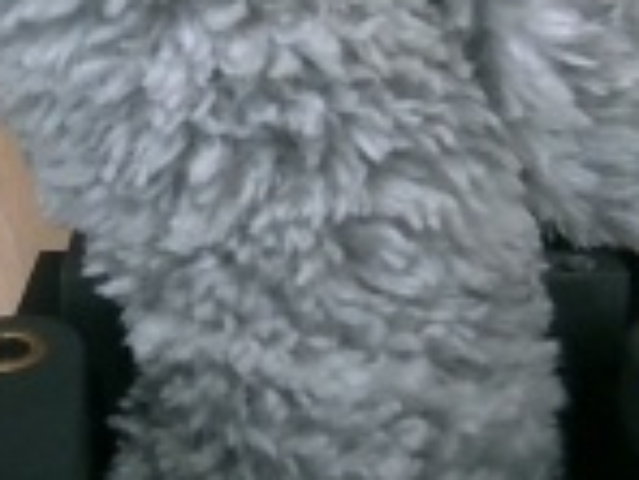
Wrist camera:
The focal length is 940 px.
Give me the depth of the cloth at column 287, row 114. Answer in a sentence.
The distance from the camera to the cloth at column 287, row 114 is 7.3cm.

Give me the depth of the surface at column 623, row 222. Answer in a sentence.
The distance from the camera to the surface at column 623, row 222 is 8.7cm.

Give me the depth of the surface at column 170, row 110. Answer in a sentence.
The distance from the camera to the surface at column 170, row 110 is 7.3cm.

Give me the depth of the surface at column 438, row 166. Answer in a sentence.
The distance from the camera to the surface at column 438, row 166 is 7.5cm.

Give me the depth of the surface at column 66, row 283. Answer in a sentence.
The distance from the camera to the surface at column 66, row 283 is 8.0cm.

